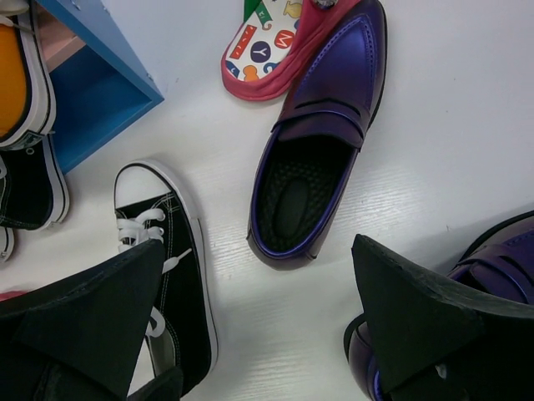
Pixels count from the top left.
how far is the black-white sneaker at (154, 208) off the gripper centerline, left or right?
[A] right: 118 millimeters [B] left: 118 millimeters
[B] left: 118 millimeters
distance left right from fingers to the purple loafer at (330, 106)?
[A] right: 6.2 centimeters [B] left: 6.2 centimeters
[A] right: 6.2 centimeters
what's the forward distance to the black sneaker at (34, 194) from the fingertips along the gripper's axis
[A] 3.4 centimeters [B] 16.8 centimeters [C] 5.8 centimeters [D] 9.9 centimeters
[B] 16.8 centimeters
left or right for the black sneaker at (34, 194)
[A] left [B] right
[A] left
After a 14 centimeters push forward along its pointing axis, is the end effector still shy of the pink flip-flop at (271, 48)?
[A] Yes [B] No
[A] Yes
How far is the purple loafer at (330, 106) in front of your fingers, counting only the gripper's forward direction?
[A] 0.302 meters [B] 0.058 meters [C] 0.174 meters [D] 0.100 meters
[C] 0.174 meters
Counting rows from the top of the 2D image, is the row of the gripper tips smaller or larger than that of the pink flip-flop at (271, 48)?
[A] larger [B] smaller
[A] larger
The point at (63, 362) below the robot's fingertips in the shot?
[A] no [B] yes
[B] yes
